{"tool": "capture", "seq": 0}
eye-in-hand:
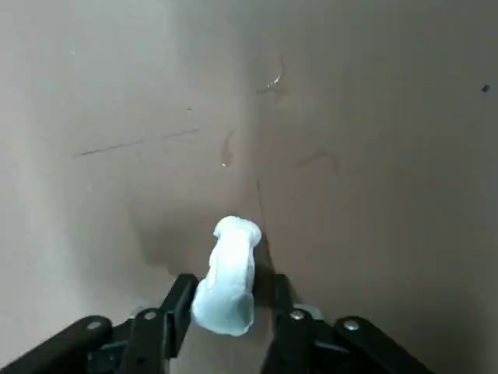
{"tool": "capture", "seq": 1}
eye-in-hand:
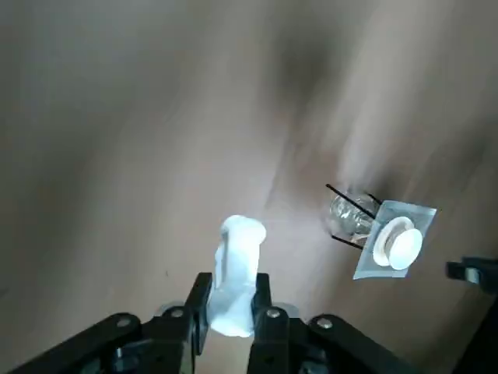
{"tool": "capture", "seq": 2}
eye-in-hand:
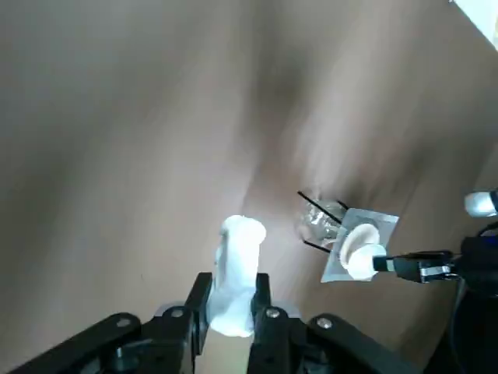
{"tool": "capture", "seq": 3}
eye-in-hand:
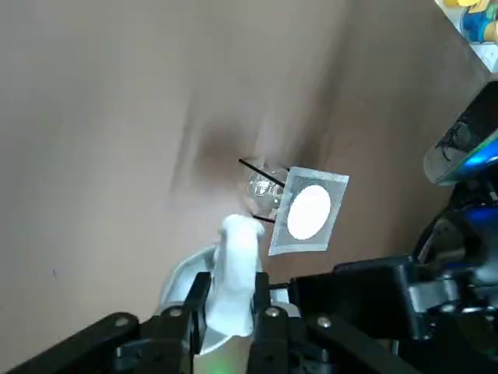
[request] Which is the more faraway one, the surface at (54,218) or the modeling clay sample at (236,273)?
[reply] The surface at (54,218)
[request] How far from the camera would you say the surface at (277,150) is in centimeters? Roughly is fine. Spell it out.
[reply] Fifty-three centimetres
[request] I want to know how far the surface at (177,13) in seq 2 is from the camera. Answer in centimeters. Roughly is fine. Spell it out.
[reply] Thirty-eight centimetres
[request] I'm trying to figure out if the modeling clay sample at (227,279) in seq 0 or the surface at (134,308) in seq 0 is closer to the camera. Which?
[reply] The modeling clay sample at (227,279) in seq 0
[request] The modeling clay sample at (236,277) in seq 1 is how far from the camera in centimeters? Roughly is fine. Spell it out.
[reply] Fourteen centimetres
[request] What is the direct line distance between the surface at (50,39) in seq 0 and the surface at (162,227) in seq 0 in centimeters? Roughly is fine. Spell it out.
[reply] Ten centimetres
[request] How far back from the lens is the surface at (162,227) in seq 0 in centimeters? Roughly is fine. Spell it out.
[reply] Fifteen centimetres
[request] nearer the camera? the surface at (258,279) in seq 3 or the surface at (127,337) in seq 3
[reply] The surface at (127,337) in seq 3
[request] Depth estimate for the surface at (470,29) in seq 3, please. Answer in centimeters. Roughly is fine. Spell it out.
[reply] Seventy-nine centimetres
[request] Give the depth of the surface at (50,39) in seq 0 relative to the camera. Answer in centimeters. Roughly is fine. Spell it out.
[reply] Fourteen centimetres
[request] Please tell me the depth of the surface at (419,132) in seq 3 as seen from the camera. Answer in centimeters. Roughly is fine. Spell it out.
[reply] Seventy-nine centimetres
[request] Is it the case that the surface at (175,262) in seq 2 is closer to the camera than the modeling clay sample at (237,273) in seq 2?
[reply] No
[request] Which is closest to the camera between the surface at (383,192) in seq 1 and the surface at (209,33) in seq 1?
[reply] The surface at (209,33) in seq 1
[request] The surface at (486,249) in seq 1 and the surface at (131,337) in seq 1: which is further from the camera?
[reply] The surface at (486,249) in seq 1
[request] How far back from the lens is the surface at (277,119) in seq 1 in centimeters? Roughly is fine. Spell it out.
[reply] Forty-five centimetres
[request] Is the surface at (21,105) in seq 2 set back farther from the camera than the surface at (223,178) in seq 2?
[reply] No
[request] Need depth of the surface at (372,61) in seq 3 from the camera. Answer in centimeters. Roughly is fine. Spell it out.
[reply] Sixty-one centimetres
